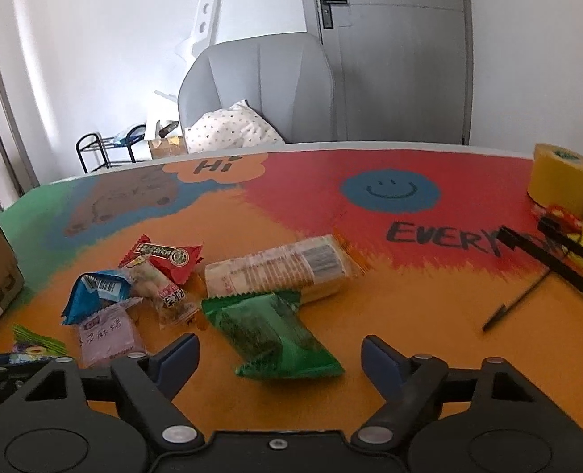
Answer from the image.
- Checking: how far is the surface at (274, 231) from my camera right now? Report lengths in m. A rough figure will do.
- 0.27 meters.
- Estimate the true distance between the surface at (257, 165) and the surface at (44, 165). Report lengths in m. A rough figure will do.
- 2.95 meters.
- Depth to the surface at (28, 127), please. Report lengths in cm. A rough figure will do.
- 208 centimeters.
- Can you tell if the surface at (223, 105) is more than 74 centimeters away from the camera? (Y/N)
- Y.
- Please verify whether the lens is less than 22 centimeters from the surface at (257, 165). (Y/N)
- N.
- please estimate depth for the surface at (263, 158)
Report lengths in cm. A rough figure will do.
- 41 centimeters.
